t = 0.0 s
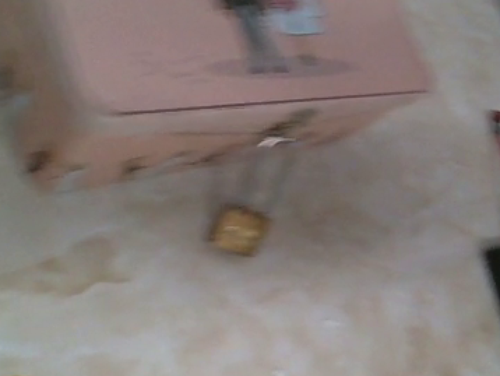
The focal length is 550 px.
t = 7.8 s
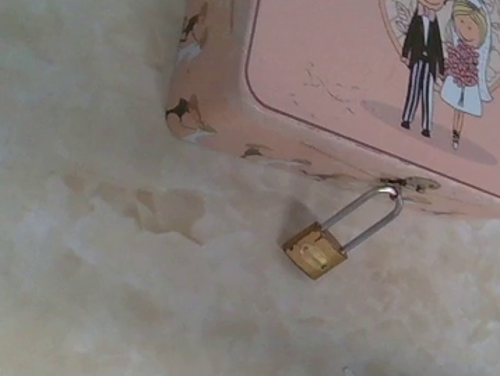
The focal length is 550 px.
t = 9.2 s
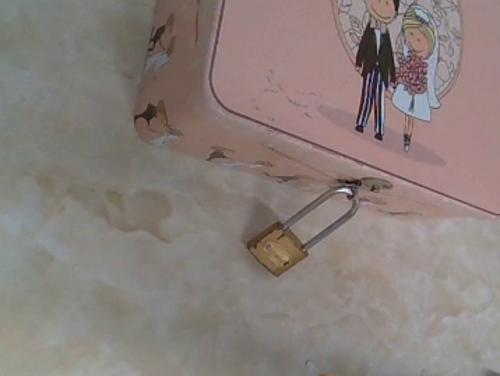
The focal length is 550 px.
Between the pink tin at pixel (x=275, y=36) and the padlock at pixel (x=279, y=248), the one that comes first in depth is the pink tin.
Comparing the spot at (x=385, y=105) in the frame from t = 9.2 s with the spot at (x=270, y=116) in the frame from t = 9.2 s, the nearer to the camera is the spot at (x=270, y=116) in the frame from t = 9.2 s.
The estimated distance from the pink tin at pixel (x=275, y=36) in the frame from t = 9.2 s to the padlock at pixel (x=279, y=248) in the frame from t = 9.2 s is 131 mm.
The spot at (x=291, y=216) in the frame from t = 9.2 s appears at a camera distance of 370 mm.
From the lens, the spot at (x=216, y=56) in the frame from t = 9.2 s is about 246 mm away.
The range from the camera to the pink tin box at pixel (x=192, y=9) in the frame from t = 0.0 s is 260 mm.
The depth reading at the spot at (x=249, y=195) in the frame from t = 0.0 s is 351 mm.
